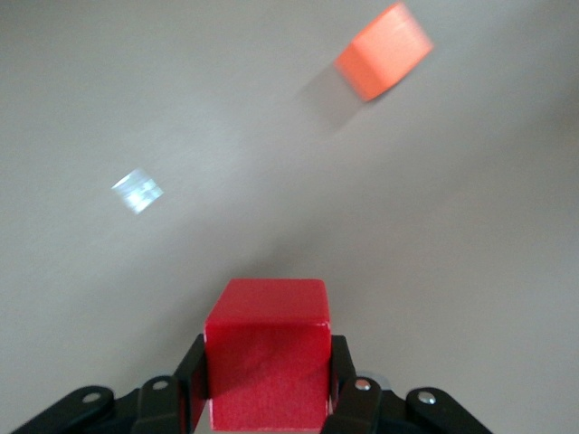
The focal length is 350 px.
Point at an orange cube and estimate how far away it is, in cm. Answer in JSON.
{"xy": [384, 51], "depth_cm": 28.6}
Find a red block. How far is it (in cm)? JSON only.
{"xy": [268, 334], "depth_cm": 12.9}
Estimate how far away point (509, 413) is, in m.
0.386
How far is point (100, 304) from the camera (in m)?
0.290
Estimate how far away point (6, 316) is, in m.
0.276
